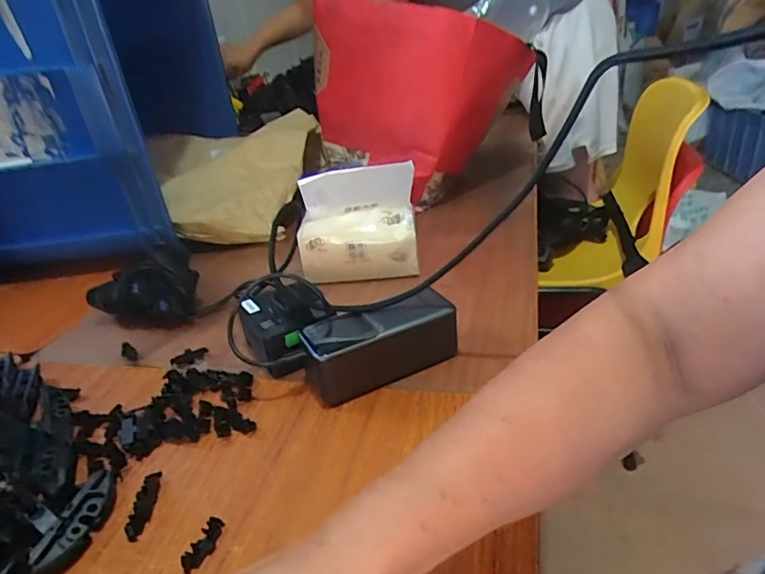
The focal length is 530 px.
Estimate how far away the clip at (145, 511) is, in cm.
36.1
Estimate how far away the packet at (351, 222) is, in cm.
60.2
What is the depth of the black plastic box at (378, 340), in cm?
45.3
